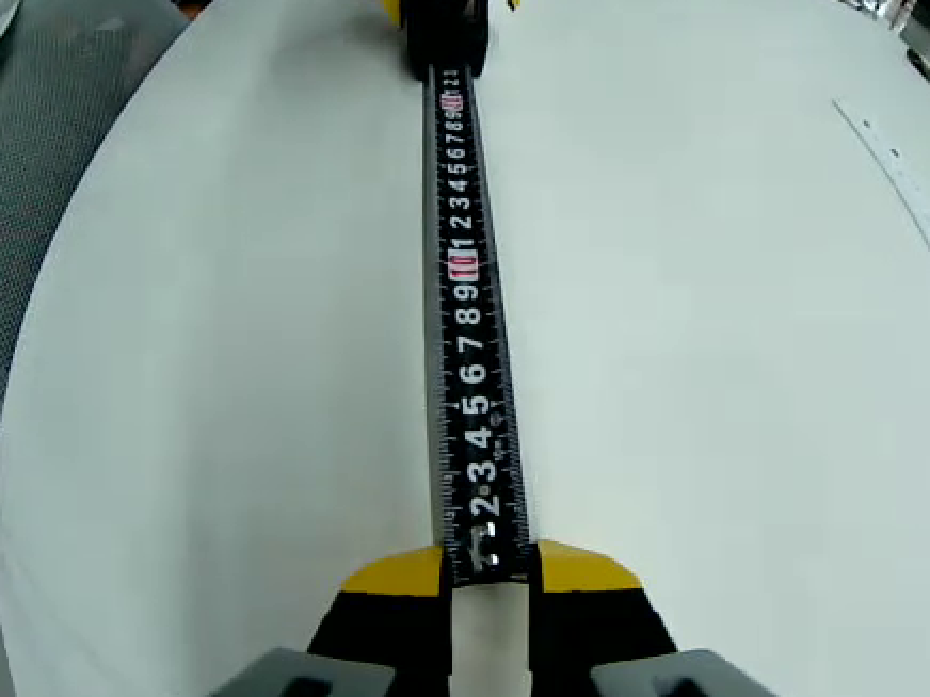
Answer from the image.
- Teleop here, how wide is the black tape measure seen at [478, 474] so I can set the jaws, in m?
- 0.025m.
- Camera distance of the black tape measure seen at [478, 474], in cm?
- 12.2cm.
